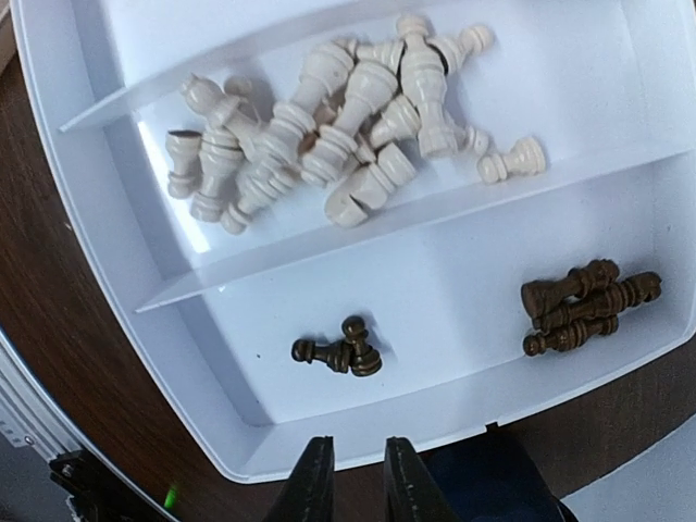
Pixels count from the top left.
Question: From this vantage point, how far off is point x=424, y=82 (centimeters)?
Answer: Approx. 11.7 cm

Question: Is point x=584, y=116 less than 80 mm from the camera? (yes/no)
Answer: No

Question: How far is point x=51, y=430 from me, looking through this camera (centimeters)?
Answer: Approx. 20.7 cm

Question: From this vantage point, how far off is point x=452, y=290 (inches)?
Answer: Approx. 6.6 in

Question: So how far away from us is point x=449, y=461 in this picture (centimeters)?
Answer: Approx. 19.8 cm

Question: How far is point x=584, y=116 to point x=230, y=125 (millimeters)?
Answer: Approx. 153 mm

